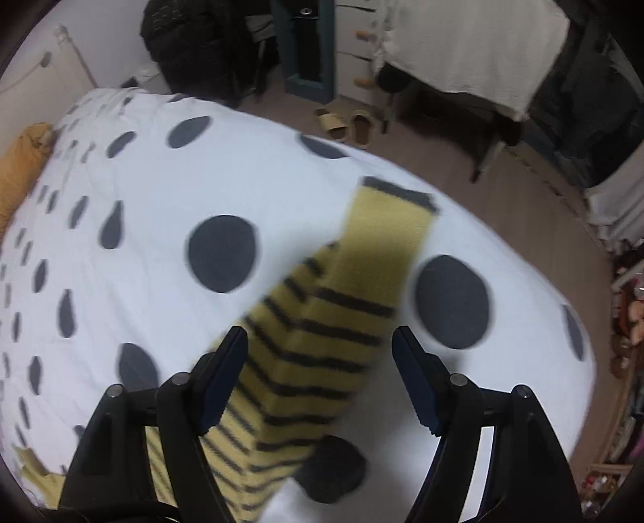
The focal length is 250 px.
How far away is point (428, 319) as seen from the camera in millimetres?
139

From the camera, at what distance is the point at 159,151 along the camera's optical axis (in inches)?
8.92

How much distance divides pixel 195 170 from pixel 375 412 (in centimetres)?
25.2

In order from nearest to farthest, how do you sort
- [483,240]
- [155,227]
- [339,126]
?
[483,240] < [155,227] < [339,126]

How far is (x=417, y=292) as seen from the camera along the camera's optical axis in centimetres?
14.5

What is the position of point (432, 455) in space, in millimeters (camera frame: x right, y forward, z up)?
(77, 122, -132)

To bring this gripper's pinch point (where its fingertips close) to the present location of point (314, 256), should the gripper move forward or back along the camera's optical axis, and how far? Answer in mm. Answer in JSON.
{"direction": "forward", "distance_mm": 35}

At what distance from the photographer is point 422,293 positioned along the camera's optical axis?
0.14 metres

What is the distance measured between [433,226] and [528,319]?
0.11m

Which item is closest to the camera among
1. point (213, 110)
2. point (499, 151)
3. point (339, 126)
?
point (213, 110)

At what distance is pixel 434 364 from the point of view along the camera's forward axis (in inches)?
3.18

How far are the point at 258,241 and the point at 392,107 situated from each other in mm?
912

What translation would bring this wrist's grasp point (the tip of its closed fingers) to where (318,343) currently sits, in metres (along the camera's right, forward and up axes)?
(-0.003, 0.006, -0.008)

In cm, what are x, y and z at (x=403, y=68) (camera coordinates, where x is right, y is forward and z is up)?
(24.1, 52.2, 57.4)

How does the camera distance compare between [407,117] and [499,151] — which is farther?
[407,117]

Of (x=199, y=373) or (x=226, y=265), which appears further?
(x=226, y=265)

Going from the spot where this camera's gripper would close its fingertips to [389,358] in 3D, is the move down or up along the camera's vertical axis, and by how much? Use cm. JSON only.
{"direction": "down", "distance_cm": 2.3}

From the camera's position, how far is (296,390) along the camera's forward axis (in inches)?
5.13

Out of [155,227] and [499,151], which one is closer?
[155,227]

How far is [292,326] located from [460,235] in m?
0.13

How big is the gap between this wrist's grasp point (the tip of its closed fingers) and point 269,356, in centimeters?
3.9

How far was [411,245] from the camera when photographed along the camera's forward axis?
0.14 metres

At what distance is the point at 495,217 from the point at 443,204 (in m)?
0.80

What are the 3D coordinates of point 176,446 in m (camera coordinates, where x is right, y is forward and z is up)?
(-0.037, 0.042, -0.046)

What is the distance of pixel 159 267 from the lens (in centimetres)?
17.9

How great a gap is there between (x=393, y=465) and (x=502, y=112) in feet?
2.69

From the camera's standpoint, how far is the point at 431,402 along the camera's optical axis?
0.07 m
